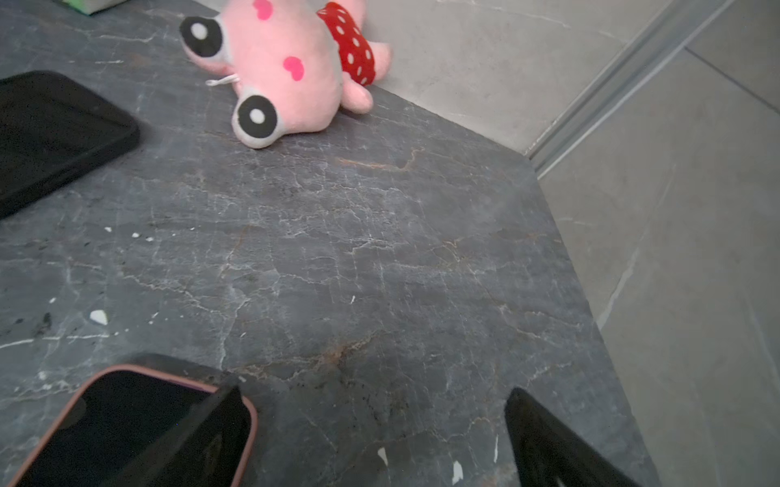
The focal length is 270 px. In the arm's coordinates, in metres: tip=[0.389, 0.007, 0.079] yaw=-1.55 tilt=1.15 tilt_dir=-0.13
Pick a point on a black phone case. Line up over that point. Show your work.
Black phone case: at (61, 179)
Spot straight below the gripper: (327, 425)
Error right in the image ≈ -0.167 m
Error up in the image ≈ 0.106 m
Image right, in the arm's axes = (cos(yaw), sin(yaw)) = (cos(-1.55), sin(-1.55)) = (0.021, -1.000)
Image up, in the arm's axes = (-sin(yaw), cos(yaw)) = (1.000, 0.021)
Move = error right × image right + error up × image up = -0.167 × (0.021, -1.000) + 0.106 × (1.000, 0.021) = (0.102, 0.169) m
Goal = tip + move = (0.389, 0.007) + (0.102, 0.169) = (0.491, 0.176) m
Length of the move = √(0.102² + 0.169²) = 0.197 m
Lined up already (within 0.02 m)? 0.197 ≥ 0.02, so no
